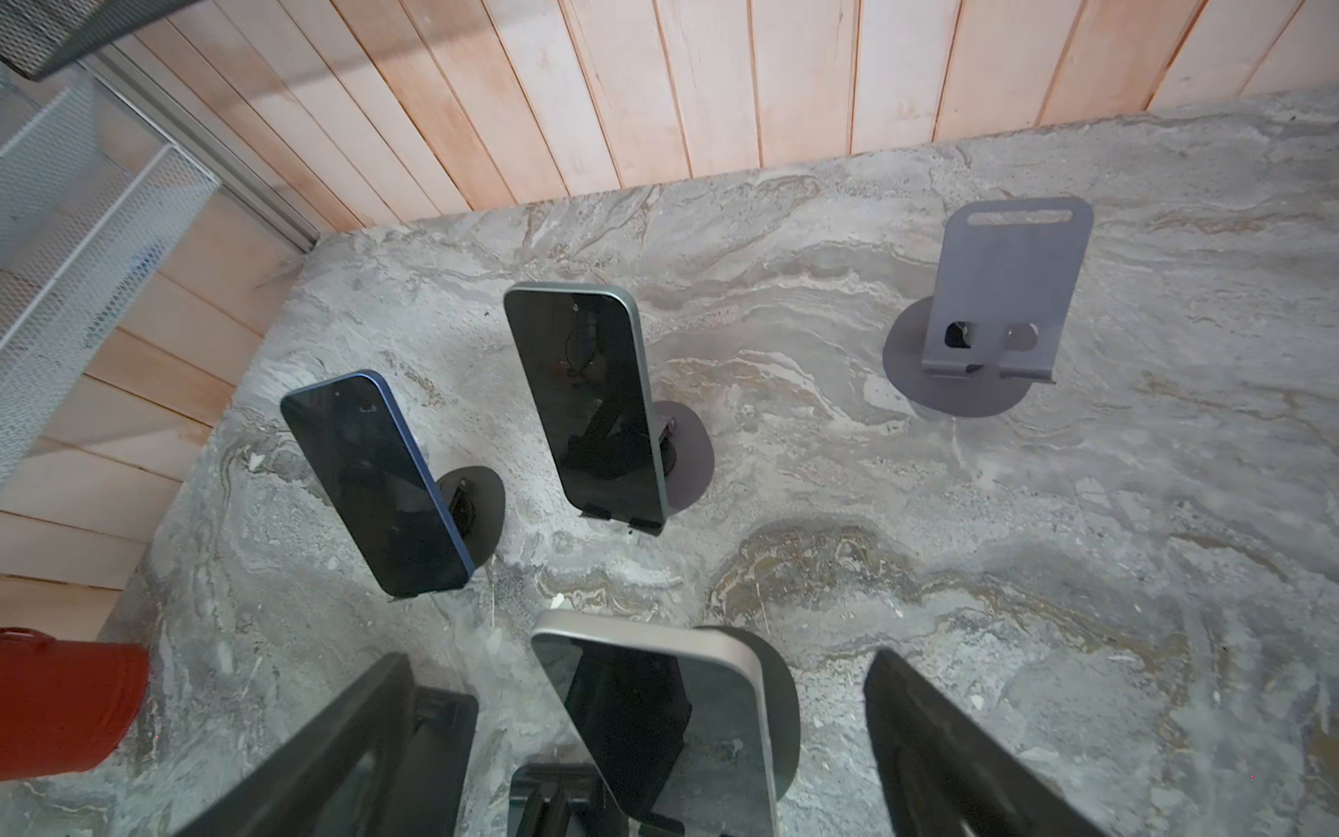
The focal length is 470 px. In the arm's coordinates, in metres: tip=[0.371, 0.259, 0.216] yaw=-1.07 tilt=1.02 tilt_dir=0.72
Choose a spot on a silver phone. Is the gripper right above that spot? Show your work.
Silver phone: at (657, 690)
Spot straight below the gripper: (695, 685)
Error right in the image ≈ -0.014 m
Error up in the image ≈ 0.000 m
Image right, in the arm's axes = (cos(yaw), sin(yaw)) = (cos(-1.07), sin(-1.07)) = (0.480, -0.877)
Image up, in the arm's axes = (-sin(yaw), cos(yaw)) = (0.877, 0.480)
Move = error right × image right + error up × image up = -0.014 × (0.480, -0.877) + 0.000 × (0.877, 0.480) = (-0.007, 0.012) m
Target = tip + move = (0.371, 0.259) + (-0.007, 0.012) = (0.364, 0.271) m
Length of the move = √((-0.007)² + 0.012²) = 0.014 m
Lined up (within 0.02 m)? 0.014 < 0.02, so yes
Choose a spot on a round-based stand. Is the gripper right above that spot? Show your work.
Round-based stand: at (471, 489)
Spot straight below the gripper: (695, 685)
Error right in the image ≈ -0.216 m
Error up in the image ≈ 0.133 m
Image right, in the arm's axes = (cos(yaw), sin(yaw)) = (cos(-1.07), sin(-1.07)) = (0.480, -0.877)
Image up, in the arm's axes = (-sin(yaw), cos(yaw)) = (0.877, 0.480)
Move = error right × image right + error up × image up = -0.216 × (0.480, -0.877) + 0.133 × (0.877, 0.480) = (0.013, 0.253) m
Target = tip + move = (0.371, 0.259) + (0.013, 0.253) = (0.384, 0.512) m
Length of the move = √(0.013² + 0.253²) = 0.253 m
Lined up (within 0.02 m)? 0.253 ≥ 0.02, so no
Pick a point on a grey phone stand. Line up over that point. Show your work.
Grey phone stand: at (973, 341)
Spot straight below the gripper: (695, 685)
Error right in the image ≈ 0.135 m
Error up in the image ≈ 0.154 m
Image right, in the arm's axes = (cos(yaw), sin(yaw)) = (cos(-1.07), sin(-1.07)) = (0.480, -0.877)
Image up, in the arm's axes = (-sin(yaw), cos(yaw)) = (0.877, 0.480)
Move = error right × image right + error up × image up = 0.135 × (0.480, -0.877) + 0.154 × (0.877, 0.480) = (0.200, -0.044) m
Target = tip + move = (0.371, 0.259) + (0.200, -0.044) = (0.571, 0.215) m
Length of the move = √(0.200² + (-0.044)²) = 0.205 m
Lined up before the move (within 0.02 m)? 0.205 ≥ 0.02, so no
